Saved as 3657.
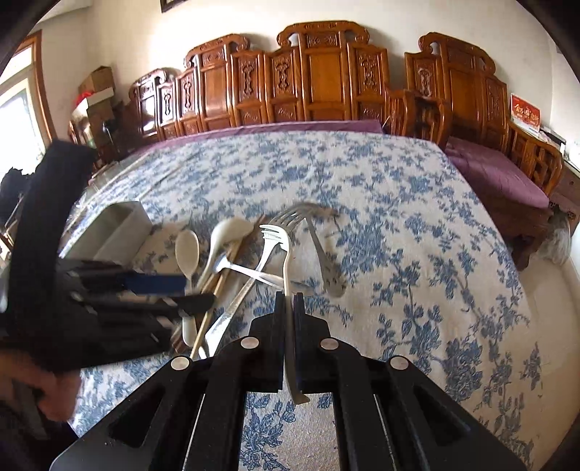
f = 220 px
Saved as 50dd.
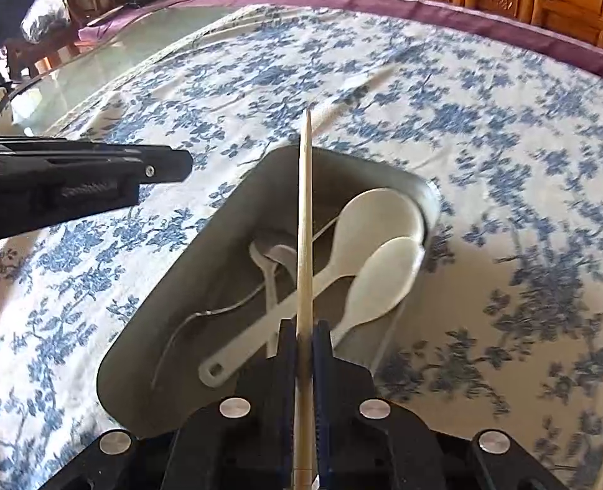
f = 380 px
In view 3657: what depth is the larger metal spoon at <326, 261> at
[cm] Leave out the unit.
23.7
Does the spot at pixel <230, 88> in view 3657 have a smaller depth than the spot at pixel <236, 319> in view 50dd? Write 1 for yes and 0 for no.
0
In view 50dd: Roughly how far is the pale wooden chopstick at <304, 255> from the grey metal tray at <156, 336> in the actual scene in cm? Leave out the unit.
10.8
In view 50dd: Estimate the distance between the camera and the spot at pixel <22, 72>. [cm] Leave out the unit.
110.4
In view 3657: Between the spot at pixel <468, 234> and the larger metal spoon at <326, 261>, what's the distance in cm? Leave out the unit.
21.1
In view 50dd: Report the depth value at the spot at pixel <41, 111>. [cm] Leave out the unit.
50.0
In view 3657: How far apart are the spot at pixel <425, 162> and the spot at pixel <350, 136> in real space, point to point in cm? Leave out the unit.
21.6
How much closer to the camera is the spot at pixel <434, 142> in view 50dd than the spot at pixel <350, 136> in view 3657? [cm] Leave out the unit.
19.6
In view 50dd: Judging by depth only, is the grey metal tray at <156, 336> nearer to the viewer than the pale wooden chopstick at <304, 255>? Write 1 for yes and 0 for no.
0
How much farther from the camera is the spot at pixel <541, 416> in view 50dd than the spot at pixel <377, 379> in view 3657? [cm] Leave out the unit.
11.1
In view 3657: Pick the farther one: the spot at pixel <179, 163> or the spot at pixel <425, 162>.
spot at pixel <179, 163>
